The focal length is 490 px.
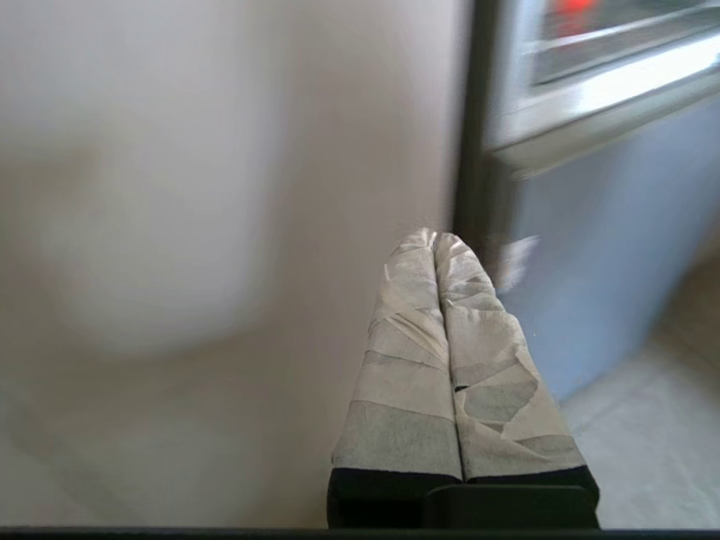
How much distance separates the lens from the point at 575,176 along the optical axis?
1.892 feet

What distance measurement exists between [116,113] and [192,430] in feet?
1.33

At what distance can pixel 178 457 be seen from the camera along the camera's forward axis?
639 millimetres

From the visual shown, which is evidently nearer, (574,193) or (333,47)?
(333,47)

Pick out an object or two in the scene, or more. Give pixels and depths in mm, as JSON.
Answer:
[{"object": "beige cabinet", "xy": [136, 225], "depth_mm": 420}]

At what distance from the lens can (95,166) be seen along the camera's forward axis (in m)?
0.38

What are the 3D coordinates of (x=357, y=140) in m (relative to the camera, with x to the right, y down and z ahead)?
(-0.002, -0.128, 0.485)

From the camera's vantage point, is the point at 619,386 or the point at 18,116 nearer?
the point at 18,116

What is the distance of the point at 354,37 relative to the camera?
417mm

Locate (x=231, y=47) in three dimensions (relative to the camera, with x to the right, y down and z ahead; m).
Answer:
(-0.095, -0.166, 0.373)

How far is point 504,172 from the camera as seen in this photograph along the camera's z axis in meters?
0.55

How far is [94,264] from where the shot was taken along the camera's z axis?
1.389 feet

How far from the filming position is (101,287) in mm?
439

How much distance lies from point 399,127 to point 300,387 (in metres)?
0.38

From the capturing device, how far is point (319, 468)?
0.87 metres

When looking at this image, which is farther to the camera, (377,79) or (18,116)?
(377,79)

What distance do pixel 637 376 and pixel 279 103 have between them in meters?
1.20

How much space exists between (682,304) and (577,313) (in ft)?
2.51
